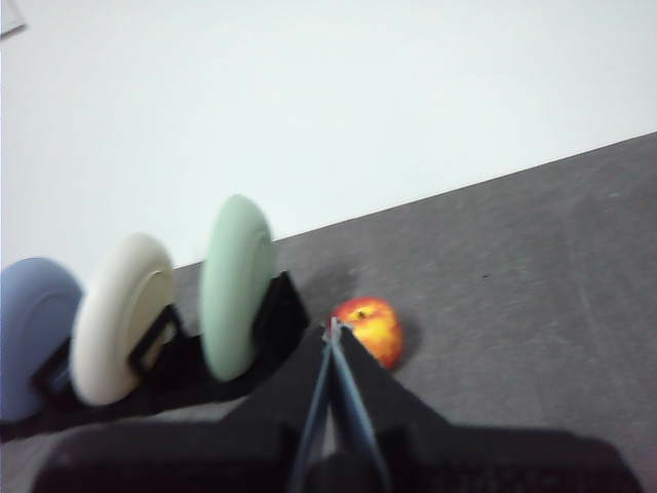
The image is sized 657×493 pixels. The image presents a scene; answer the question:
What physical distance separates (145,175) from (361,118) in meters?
0.393

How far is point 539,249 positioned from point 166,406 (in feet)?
1.516

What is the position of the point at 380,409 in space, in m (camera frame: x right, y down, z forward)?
(0.008, 0.030, 0.085)

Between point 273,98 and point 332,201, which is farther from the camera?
point 332,201

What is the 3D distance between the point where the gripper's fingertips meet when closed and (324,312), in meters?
0.458

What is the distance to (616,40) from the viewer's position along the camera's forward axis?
0.658 metres

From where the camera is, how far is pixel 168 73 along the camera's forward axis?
28.95 inches

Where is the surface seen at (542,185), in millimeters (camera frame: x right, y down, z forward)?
(301, -87, 680)

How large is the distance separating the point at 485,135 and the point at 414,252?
0.793 ft

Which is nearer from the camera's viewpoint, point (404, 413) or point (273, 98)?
point (404, 413)

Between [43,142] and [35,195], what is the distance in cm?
11.0

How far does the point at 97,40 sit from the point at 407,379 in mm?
686

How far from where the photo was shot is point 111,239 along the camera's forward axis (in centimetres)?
88.7

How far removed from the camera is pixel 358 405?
0.284 feet

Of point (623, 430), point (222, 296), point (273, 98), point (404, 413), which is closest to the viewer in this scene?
point (404, 413)

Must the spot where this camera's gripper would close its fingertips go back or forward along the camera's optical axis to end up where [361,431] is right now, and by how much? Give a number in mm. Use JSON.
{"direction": "back", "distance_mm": 49}

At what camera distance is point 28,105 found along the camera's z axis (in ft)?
2.551

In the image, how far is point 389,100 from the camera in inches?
28.53

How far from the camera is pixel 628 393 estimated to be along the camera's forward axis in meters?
0.344

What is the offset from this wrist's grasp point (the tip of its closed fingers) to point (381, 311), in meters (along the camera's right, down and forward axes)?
(0.043, 0.038, 0.307)

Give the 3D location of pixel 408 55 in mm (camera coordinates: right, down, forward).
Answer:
(106, -282, 693)

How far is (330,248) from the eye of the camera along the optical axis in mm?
748

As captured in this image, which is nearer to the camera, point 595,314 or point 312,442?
point 312,442

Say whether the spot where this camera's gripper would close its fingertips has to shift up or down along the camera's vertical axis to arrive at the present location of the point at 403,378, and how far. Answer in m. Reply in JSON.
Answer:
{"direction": "down", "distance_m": 0.101}

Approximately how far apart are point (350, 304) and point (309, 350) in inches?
14.16

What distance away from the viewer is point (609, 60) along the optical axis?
670mm

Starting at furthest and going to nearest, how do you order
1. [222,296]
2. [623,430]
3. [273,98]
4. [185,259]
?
[185,259] → [273,98] → [222,296] → [623,430]
